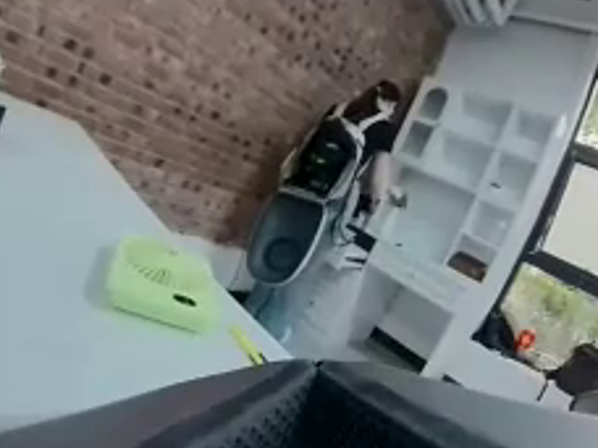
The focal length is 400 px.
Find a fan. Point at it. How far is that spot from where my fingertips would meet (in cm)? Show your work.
Where the fingertips would meet: pixel (338, 349), depth ≈ 11.0 cm
Fan: pixel (161, 281), depth ≈ 41.6 cm
Ahead = object depth - fingertip depth = 41.6 - 11.0 = 30.6 cm
Right of the fingertips ≈ -17.5 cm
Down from the fingertips ≈ 7.4 cm
Total distance = sqrt(ahead^2 + right^2 + down^2) = sqrt(30.6^2 + (-17.5)^2 + 7.4^2) = 36.0 cm
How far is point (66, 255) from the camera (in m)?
0.42
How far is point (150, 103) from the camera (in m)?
1.54
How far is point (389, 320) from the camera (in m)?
2.66
